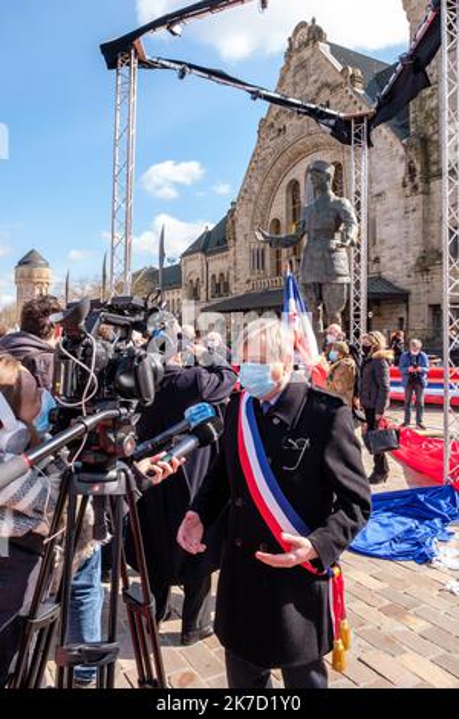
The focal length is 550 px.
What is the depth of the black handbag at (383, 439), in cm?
493.4
